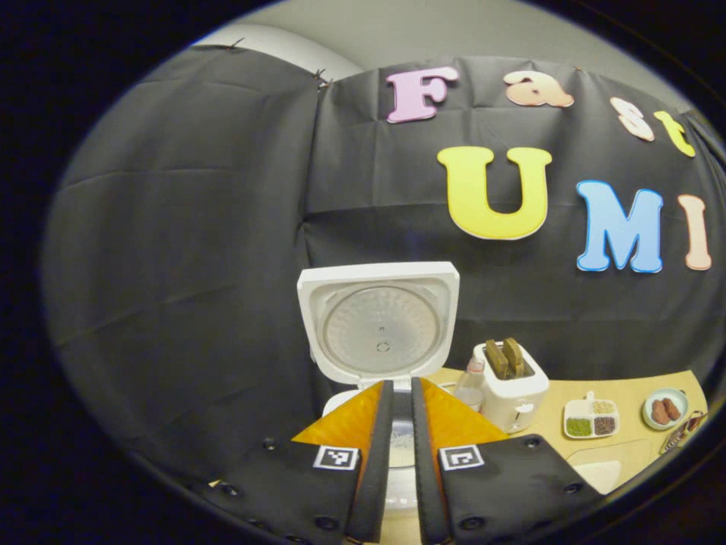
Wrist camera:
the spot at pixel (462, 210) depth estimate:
688 mm
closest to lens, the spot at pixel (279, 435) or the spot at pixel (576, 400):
the spot at pixel (576, 400)
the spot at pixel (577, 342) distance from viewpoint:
527 mm
